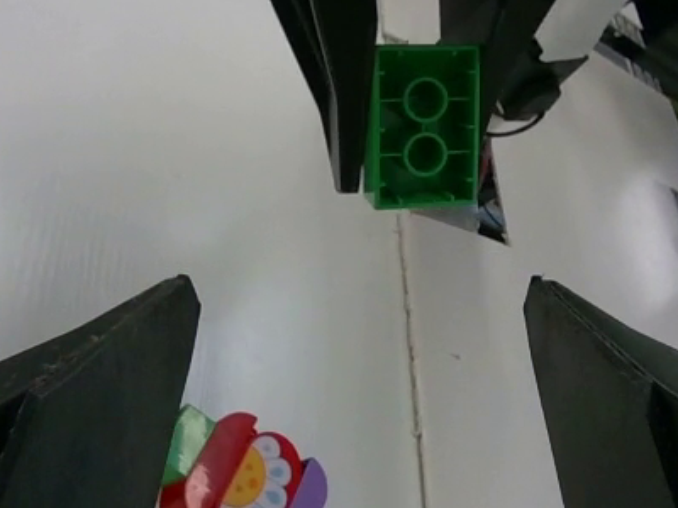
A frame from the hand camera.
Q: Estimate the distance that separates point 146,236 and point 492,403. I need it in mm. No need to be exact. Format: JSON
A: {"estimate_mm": 291}
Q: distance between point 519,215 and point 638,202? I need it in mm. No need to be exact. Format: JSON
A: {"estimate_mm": 263}
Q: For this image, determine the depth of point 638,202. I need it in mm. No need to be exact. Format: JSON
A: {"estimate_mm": 820}
